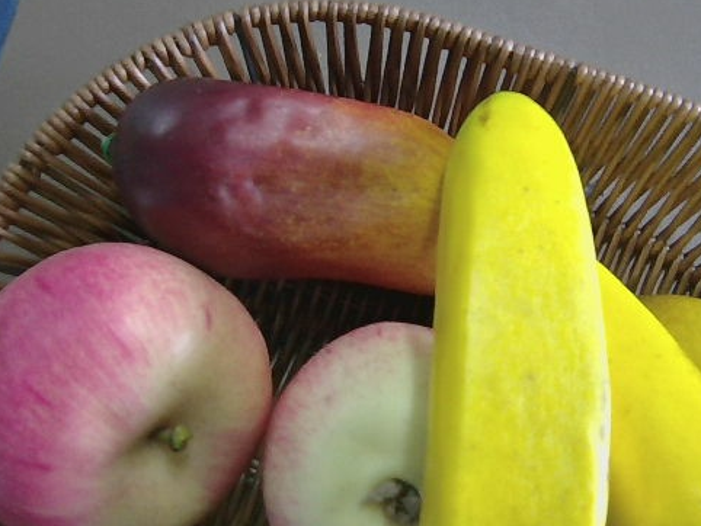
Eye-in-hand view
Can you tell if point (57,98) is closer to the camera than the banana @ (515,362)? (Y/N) N
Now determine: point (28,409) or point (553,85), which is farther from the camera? point (553,85)
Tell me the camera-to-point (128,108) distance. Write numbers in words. twenty centimetres
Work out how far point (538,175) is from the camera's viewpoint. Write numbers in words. fifteen centimetres
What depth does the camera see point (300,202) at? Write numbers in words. nineteen centimetres
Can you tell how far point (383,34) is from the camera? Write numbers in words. twenty-one centimetres
